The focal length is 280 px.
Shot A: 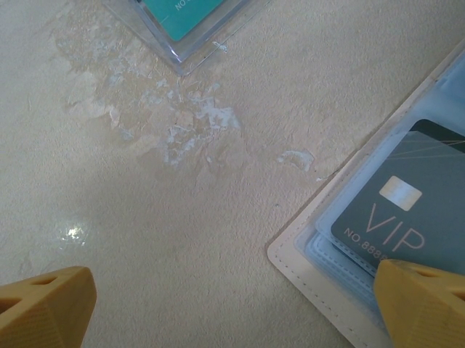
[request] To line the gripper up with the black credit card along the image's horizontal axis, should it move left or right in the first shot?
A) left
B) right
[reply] B
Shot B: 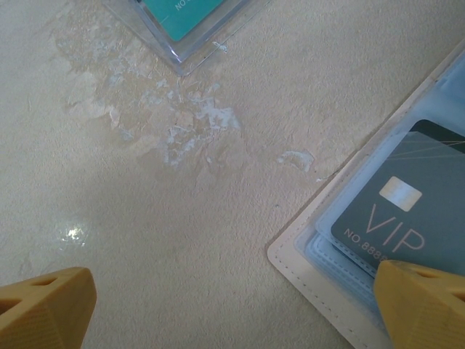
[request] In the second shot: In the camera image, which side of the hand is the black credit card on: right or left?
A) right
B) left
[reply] A
